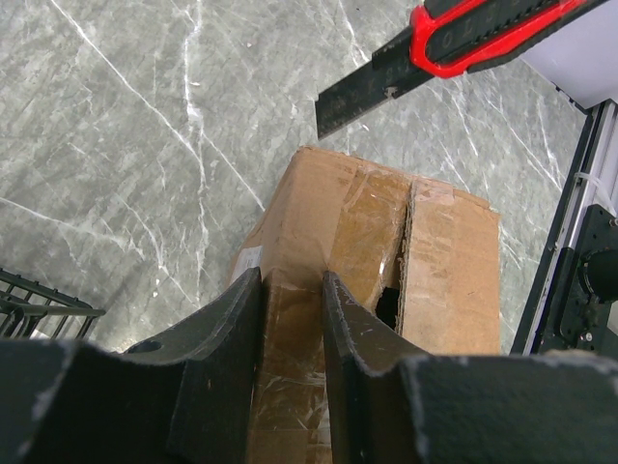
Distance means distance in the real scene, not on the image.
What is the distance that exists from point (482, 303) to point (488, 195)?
34.3 cm

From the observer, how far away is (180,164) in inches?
13.86

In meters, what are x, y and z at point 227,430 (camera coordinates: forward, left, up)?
(0.082, 0.018, -0.043)

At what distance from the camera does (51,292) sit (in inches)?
11.33

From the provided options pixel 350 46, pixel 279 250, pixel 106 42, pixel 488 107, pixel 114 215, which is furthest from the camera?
pixel 488 107

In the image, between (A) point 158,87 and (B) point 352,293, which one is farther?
(A) point 158,87

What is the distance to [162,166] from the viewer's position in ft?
1.138

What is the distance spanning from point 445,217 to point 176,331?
0.126 metres

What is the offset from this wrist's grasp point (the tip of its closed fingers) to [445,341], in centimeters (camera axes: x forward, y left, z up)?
(0.4, -6.2, -2.6)

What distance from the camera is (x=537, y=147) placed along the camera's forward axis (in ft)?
1.680

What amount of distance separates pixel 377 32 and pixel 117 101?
311 mm

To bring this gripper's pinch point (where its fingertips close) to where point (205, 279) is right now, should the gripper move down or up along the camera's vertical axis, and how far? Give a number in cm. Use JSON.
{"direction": "down", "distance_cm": 2.3}

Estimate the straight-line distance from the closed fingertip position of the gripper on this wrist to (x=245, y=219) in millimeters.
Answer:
222

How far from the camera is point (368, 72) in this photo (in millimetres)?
133

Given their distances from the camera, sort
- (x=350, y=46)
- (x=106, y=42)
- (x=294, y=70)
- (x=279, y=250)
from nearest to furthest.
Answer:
(x=279, y=250) < (x=106, y=42) < (x=294, y=70) < (x=350, y=46)

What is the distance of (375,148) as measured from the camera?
42.5 cm

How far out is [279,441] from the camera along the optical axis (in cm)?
12.5

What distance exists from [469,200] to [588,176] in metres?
0.484

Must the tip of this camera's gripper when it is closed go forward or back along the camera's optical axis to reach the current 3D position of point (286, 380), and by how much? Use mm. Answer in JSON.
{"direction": "back", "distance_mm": 21}

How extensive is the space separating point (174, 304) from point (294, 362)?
8.92 inches

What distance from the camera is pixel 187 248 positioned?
1.114 feet

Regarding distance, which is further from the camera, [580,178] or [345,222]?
[580,178]

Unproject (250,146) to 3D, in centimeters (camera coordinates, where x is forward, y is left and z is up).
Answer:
(37.8, 5.7, 8.8)

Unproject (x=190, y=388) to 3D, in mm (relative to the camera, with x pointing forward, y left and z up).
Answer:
(57, 18, -23)

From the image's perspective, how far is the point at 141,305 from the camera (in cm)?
31.8

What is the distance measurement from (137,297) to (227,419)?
269 millimetres
